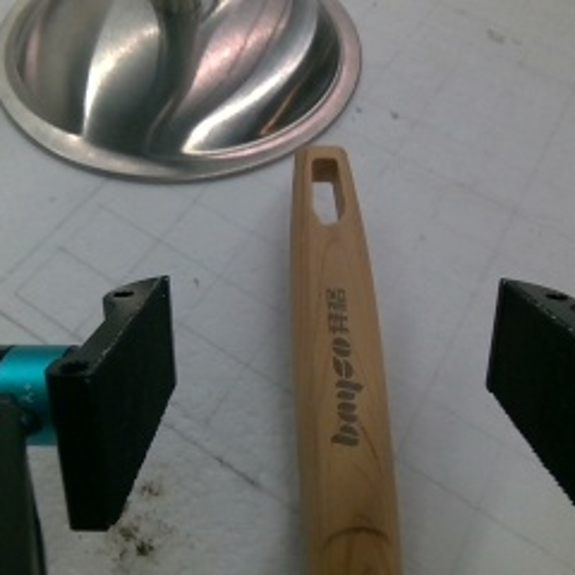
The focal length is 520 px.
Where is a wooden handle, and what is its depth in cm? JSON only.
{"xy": [343, 442], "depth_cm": 12.2}
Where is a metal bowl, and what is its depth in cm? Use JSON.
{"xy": [178, 89], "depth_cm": 19.6}
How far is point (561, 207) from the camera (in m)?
0.187
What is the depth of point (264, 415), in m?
0.145
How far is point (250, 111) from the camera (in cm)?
19.6
